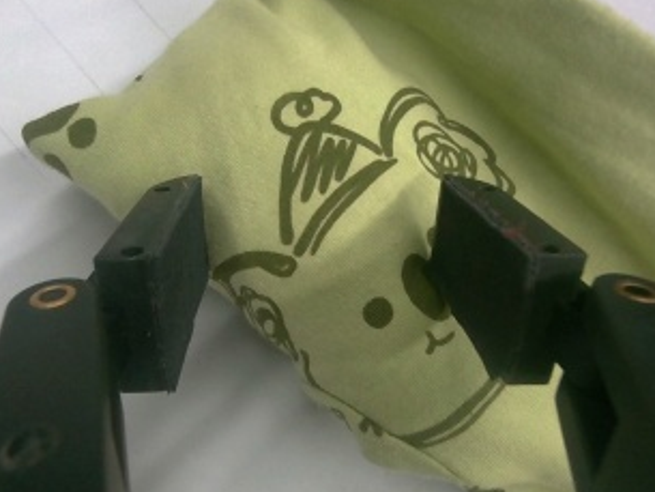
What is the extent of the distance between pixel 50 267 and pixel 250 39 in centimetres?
7.8

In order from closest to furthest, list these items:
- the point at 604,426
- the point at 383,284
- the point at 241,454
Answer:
the point at 604,426 < the point at 383,284 < the point at 241,454

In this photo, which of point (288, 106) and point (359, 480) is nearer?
point (288, 106)

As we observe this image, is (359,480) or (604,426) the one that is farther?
(359,480)

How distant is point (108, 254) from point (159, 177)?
3.4cm

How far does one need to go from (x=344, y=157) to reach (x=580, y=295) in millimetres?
52

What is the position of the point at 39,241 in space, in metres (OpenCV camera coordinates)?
(-0.077, -0.001, 0.120)

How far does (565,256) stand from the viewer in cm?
7.4

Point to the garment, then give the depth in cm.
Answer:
(486, 114), 12.9 cm

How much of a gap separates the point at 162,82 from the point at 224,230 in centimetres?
3.8

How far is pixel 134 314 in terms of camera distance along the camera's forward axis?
0.231 ft

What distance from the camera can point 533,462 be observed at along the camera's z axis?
0.334ft

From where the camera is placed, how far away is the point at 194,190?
0.094 metres

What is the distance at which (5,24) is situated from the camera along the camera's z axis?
5.22 inches

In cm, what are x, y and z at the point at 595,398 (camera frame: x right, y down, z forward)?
(3.9, 2.2, 7.1)

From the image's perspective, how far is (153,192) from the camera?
92 mm

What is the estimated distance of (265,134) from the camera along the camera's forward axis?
0.102 meters

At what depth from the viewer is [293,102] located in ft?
0.340
